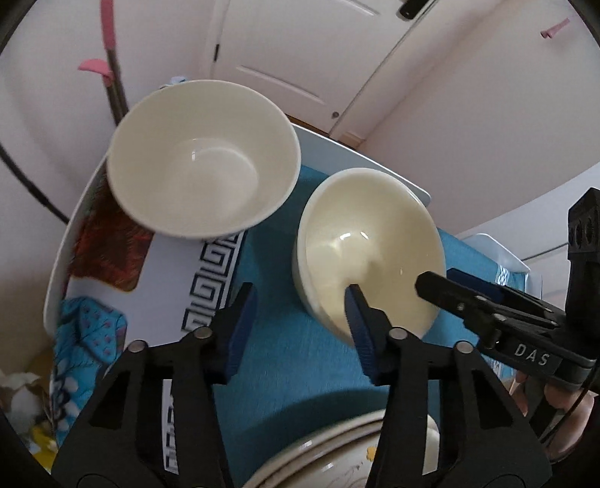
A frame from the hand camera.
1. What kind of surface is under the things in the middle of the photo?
A blue and white patterned surface
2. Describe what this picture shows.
Two empty cream bowls are near black gripper jaws above a blue, white and red patterned surface, with another black gripper marked DAS at the right and a white door behind.
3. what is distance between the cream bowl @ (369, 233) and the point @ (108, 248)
20.5 cm.
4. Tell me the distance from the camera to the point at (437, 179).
58.7 cm.
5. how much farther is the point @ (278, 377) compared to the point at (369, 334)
7.6 cm.
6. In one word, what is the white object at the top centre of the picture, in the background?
Door
